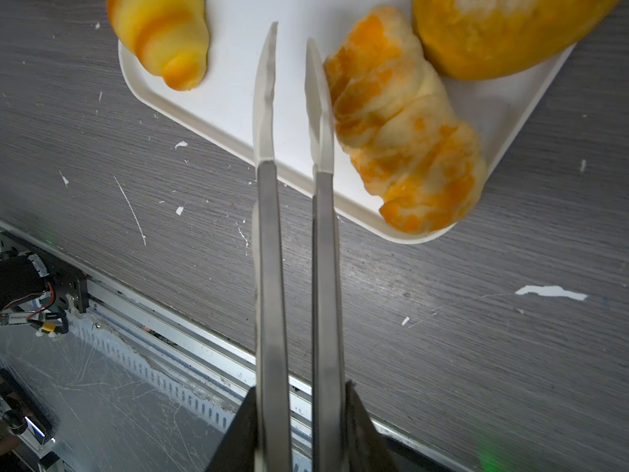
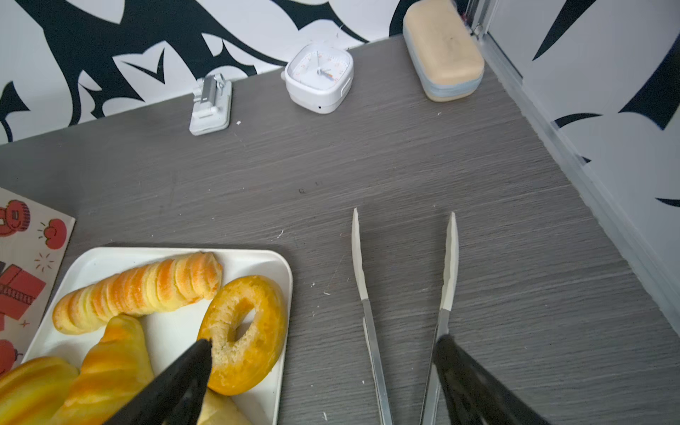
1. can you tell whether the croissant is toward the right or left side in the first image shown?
right
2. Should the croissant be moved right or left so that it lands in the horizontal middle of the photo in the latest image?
right
